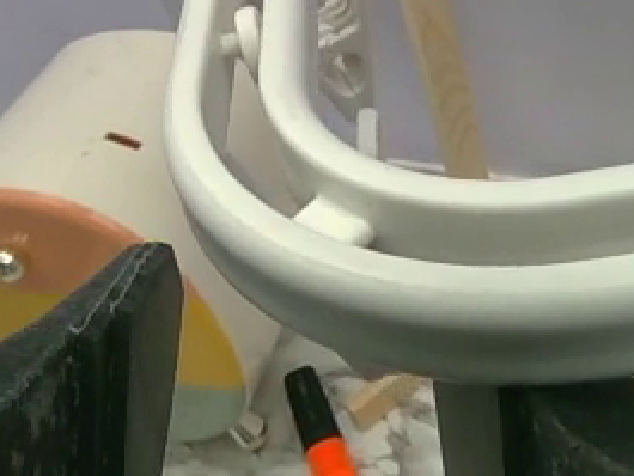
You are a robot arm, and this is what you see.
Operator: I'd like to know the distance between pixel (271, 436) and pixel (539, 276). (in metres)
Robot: 0.60 metres
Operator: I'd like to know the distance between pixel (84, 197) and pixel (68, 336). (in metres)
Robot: 0.43 metres
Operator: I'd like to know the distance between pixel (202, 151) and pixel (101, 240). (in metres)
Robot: 0.42 metres
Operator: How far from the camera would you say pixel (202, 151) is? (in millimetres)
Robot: 115 millimetres
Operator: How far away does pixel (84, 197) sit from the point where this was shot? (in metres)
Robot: 0.52 metres
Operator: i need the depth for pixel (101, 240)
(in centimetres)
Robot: 52 centimetres
